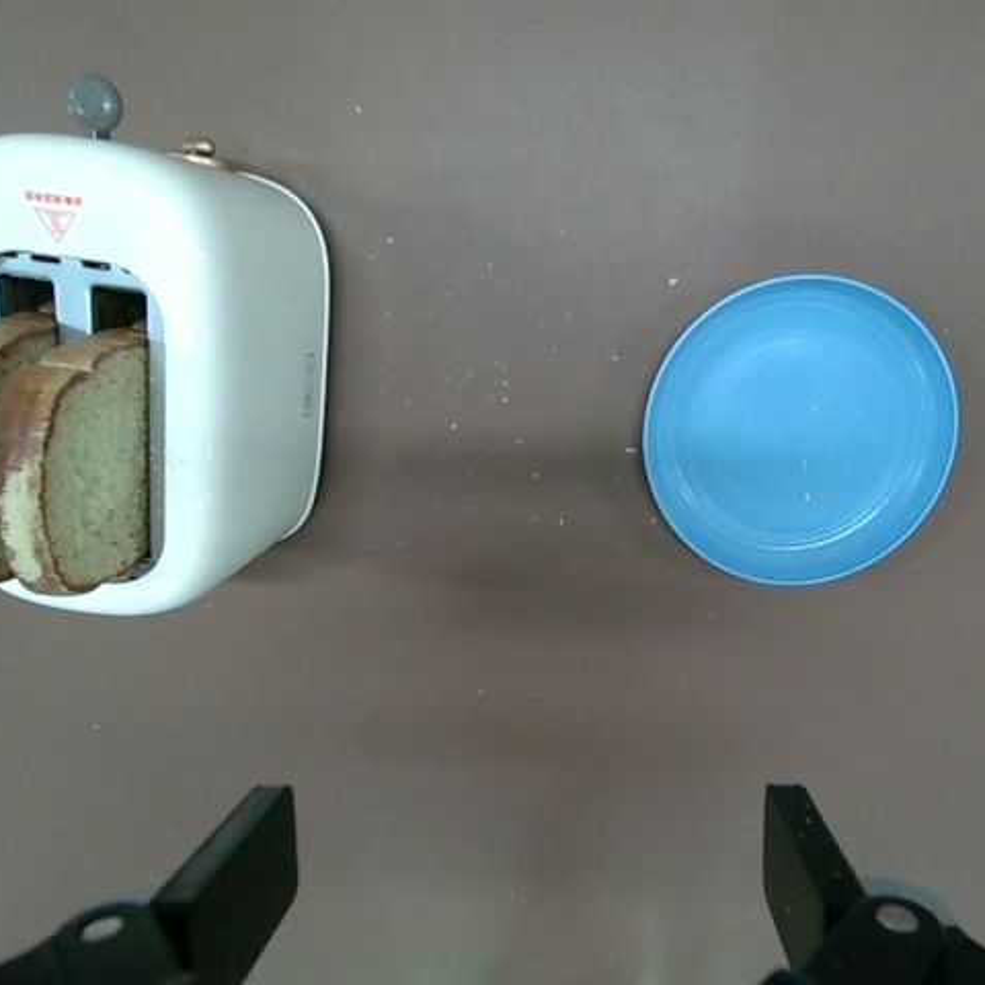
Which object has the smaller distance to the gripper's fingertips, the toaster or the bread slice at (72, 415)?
bread slice
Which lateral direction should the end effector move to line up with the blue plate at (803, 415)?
right
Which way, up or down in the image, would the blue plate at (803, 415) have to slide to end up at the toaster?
up
